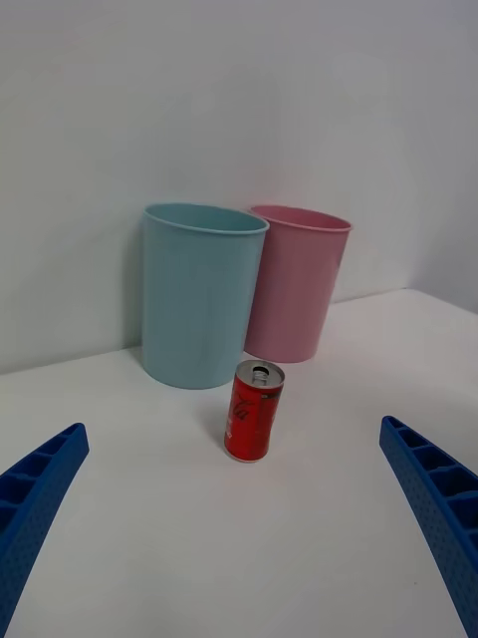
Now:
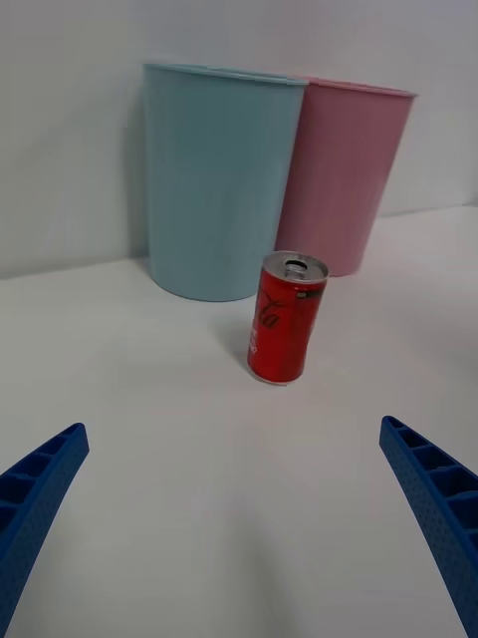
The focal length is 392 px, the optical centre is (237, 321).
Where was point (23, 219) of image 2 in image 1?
[38, 322]
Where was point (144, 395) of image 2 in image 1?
[144, 475]
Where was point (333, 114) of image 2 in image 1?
[288, 244]
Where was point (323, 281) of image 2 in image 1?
[280, 385]
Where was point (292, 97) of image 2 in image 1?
[255, 242]
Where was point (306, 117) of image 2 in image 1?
[268, 244]
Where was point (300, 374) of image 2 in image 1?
[265, 453]
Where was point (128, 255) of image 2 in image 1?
[124, 345]
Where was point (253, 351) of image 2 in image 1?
[229, 436]
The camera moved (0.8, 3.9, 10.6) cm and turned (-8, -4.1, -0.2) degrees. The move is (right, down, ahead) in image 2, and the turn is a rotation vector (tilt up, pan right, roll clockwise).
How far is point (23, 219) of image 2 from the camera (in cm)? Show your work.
Match in image 1: (38, 322)
Lens distortion: small
Without the rotation = (38, 322) rotated by (8, 4.1, 0.2) degrees = (71, 267)
Parallax in x = 71 - 23 = 48 px
Pixels from centre = 71 - 237 = -166 px
Depth = (focal length * move right - pixels from centre * move ahead) / parallax = (392 * 0.8 - (-166) * 10.6) / 48 = (313.6 - (-1759.6)) / 48 = 2073.2 / 48 = 43.2 cm
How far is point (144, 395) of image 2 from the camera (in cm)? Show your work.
Match in image 1: (144, 475)
Lens distortion: small
Without the rotation = (144, 475) rotated by (8, 4.1, 0.2) degrees = (176, 413)
Parallax in x = 176 - 144 = 32 px
Pixels from centre = 176 - 237 = -61 px
Depth = (focal length * move right - pixels from centre * move ahead) / parallax = (392 * 0.8 - (-61) * 10.6) / 32 = (313.6 - (-646.6)) / 32 = 960.2 / 32 = 30.0 cm
